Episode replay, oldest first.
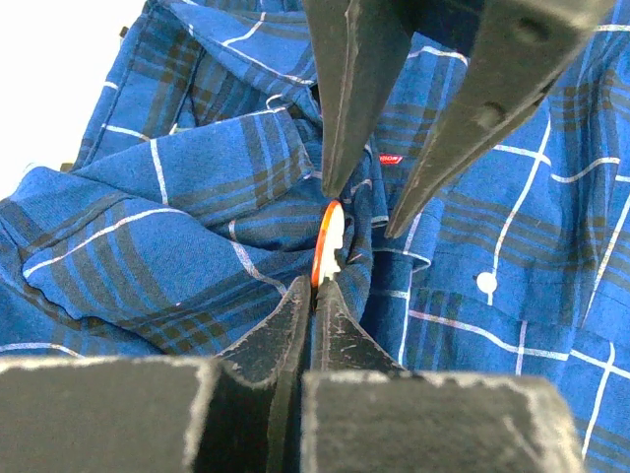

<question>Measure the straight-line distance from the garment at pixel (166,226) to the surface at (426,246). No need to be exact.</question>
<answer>approx 5 inches</answer>
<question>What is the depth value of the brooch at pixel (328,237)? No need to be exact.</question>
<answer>Around 6 inches.</answer>
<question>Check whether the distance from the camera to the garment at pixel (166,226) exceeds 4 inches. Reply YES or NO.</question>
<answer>YES.</answer>
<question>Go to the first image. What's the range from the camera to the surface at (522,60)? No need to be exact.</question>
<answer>The surface at (522,60) sits about 4 inches away.</answer>
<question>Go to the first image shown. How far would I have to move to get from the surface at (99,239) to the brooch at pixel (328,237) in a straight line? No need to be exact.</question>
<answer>Around 4 inches, point to point.</answer>
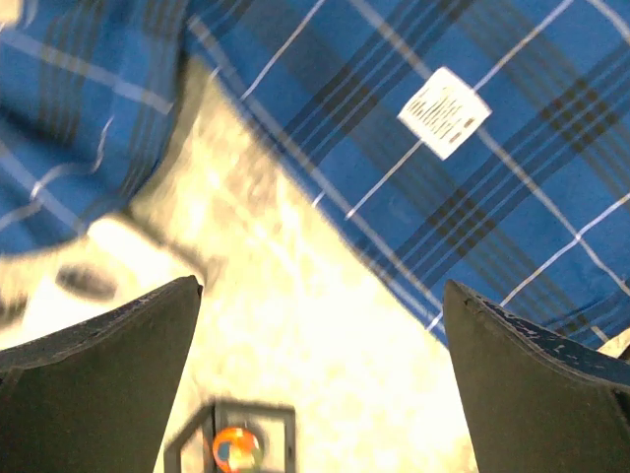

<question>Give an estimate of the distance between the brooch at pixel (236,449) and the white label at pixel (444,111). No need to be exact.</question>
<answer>The distance is about 12 inches.</answer>
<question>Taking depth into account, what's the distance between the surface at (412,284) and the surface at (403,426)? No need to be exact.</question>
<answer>Around 5 inches.</answer>
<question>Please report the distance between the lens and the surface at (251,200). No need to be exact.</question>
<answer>About 14 inches from the camera.</answer>
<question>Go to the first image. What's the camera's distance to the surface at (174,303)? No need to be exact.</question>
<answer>Maybe 7 inches.</answer>
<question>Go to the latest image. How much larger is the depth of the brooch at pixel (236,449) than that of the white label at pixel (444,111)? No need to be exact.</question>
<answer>Looks like 2 inches.</answer>
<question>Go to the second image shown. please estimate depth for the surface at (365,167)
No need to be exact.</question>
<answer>Its depth is about 12 inches.</answer>
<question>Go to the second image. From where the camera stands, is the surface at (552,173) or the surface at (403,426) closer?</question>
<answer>That's the surface at (552,173).</answer>
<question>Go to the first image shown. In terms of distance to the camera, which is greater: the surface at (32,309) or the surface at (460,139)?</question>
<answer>I'd go with the surface at (32,309).</answer>
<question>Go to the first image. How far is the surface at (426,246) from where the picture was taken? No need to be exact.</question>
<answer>Depth: 9 inches.</answer>
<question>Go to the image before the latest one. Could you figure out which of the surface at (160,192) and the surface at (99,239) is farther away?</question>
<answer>Looks like the surface at (160,192).</answer>
